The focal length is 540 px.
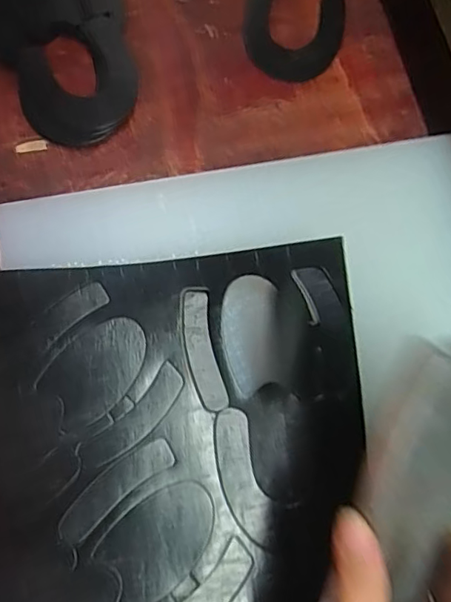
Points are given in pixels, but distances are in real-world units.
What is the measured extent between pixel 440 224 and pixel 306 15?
0.789 ft

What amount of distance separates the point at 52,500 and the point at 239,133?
32.1 centimetres

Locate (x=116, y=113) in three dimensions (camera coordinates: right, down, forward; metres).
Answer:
(-0.094, -0.161, 0.453)

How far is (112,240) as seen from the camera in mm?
397

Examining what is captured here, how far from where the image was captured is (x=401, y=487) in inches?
11.73

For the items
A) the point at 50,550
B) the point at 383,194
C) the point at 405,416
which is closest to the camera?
the point at 405,416

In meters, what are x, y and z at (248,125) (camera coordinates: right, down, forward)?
(0.018, -0.150, 0.466)

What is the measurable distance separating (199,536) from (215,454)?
53 millimetres

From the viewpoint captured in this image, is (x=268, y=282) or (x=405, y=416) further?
(x=268, y=282)

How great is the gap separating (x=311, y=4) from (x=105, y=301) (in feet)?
1.111

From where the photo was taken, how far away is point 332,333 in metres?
0.383

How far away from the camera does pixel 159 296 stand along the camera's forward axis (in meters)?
0.392

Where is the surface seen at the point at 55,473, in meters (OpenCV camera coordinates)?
(-0.116, 0.116, 0.362)

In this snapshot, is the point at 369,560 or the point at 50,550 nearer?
the point at 369,560

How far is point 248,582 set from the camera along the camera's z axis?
362 millimetres

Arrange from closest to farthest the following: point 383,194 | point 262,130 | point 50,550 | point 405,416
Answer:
point 405,416
point 50,550
point 383,194
point 262,130

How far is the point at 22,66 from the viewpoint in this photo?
458 mm

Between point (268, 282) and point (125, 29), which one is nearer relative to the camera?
point (268, 282)

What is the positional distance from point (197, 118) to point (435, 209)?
20.4 centimetres

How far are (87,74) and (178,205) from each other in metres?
0.155

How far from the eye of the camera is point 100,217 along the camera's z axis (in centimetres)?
40.1

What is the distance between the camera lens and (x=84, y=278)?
0.392 metres

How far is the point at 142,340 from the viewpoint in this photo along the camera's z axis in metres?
0.389
